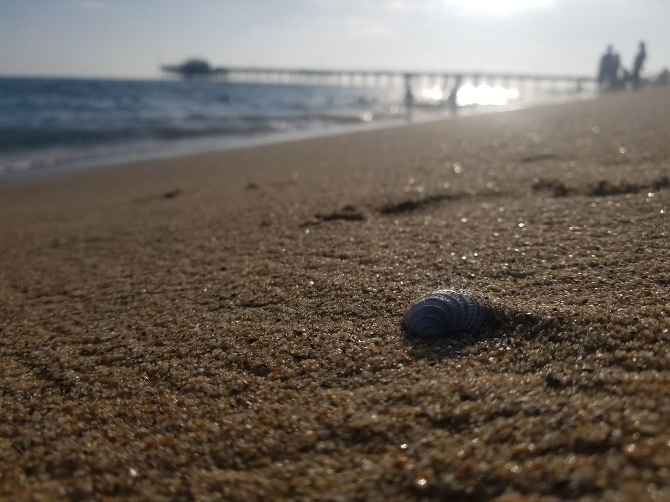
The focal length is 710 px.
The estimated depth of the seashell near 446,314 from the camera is 21.3 centimetres.
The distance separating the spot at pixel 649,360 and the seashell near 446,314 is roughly 6.0 centimetres.
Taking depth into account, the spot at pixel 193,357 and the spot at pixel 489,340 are 8.9 centimetres apart.
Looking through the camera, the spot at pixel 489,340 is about 21.2 centimetres away.
